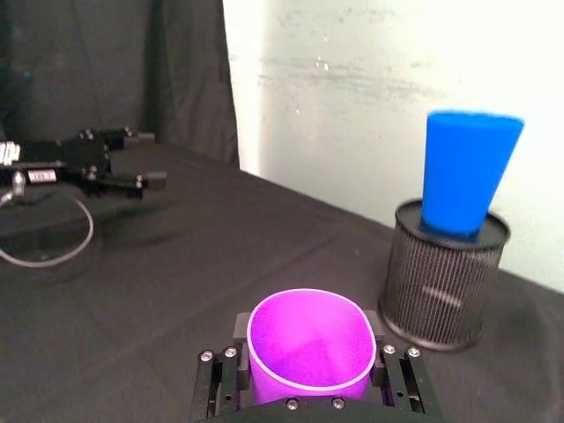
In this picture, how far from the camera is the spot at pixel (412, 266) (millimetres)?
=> It's 265 mm away.
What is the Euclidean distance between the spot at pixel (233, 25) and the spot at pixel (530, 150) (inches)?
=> About 31.4 in, straight-line.
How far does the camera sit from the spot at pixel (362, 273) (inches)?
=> I'd say 14.7 in.
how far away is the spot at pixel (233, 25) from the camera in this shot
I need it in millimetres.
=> I'd estimate 969 mm.
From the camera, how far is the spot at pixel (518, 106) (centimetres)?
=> It's roughly 57.0 cm from the lens.
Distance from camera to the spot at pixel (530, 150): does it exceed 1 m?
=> no
